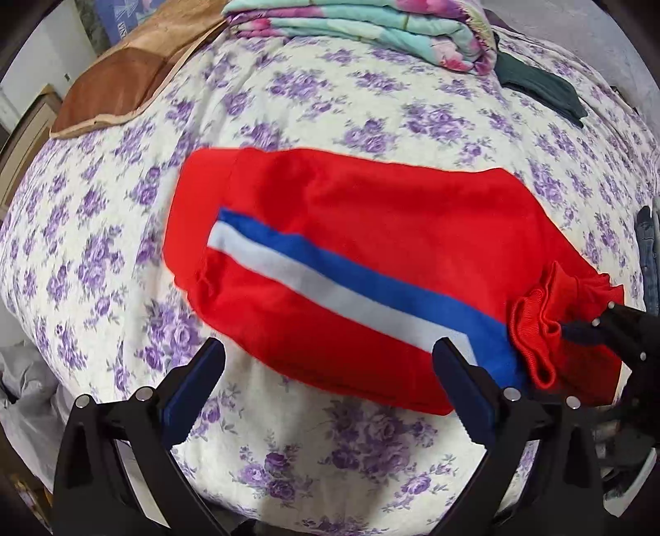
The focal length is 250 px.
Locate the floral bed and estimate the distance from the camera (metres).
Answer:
(289, 432), 0.138 metres

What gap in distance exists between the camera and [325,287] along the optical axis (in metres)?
0.157

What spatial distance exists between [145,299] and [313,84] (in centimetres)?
27.6

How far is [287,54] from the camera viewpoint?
25.2 cm

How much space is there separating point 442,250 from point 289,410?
15.0 centimetres

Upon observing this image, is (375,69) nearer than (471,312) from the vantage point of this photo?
No

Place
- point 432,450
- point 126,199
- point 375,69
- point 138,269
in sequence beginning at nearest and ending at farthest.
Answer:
point 432,450 < point 138,269 < point 126,199 < point 375,69

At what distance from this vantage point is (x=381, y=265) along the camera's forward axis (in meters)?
0.166

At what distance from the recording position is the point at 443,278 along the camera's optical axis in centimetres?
16.2

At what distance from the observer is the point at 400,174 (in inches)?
6.64

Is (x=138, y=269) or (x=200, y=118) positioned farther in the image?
(x=200, y=118)

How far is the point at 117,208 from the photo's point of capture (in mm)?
190

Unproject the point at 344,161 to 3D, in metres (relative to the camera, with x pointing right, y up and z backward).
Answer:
(0.012, 0.078, -0.169)

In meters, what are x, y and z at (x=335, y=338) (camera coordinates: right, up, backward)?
(0.005, -0.040, -0.147)

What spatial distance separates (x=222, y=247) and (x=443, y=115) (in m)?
0.256

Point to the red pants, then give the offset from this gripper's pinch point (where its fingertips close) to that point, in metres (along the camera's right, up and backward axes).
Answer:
(370,247), offset (0.029, 0.051, -0.037)

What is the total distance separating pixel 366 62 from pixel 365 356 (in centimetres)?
34.0

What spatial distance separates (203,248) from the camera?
14.3 centimetres

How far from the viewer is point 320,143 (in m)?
0.209
